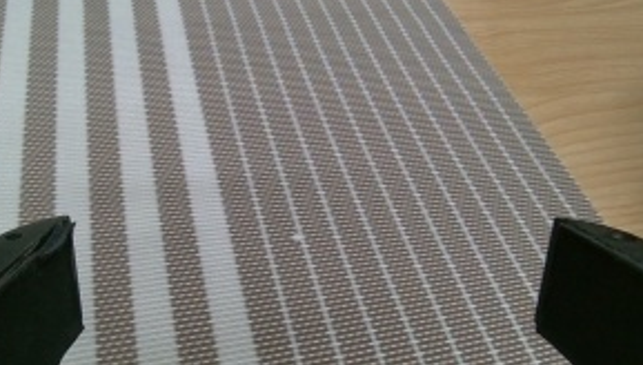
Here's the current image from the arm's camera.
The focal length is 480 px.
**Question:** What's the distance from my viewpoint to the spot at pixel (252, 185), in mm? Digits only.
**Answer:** 178

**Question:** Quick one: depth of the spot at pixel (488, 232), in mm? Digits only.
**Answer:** 190

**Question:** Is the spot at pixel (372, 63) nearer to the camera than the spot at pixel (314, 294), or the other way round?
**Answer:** spot at pixel (314, 294)

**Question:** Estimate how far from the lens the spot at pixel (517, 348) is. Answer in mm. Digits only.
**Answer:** 162

